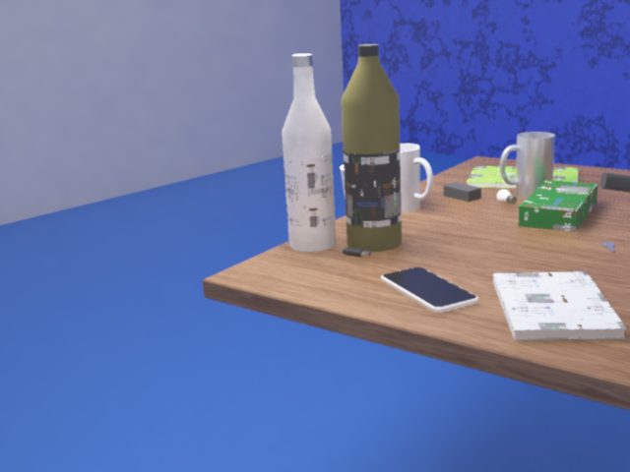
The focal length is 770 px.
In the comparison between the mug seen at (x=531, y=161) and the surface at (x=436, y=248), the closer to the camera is the surface at (x=436, y=248).
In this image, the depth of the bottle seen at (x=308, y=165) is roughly 1.17 metres.
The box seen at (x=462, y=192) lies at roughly 1.44 metres from the camera.
